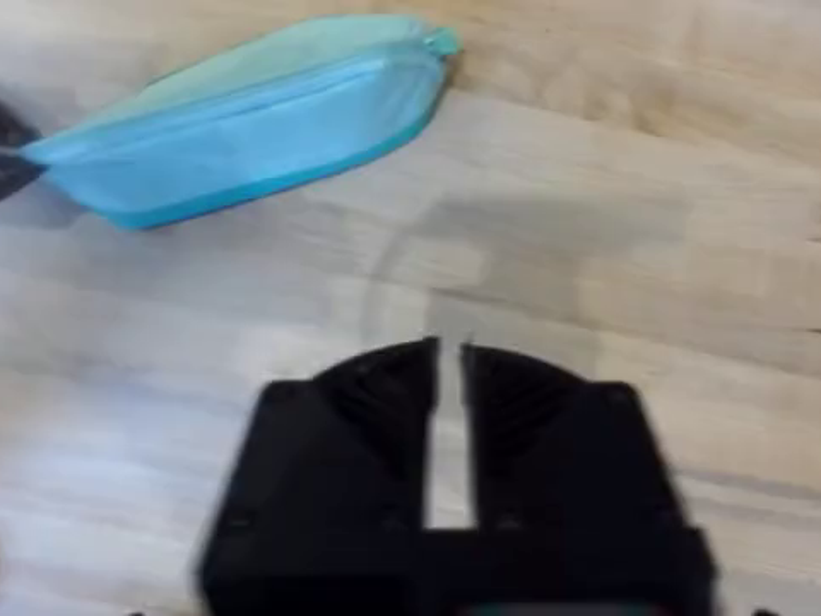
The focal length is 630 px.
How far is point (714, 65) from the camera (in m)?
0.417
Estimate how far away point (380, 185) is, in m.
0.418
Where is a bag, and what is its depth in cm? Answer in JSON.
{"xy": [293, 108], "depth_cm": 32.7}
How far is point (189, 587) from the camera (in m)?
0.438
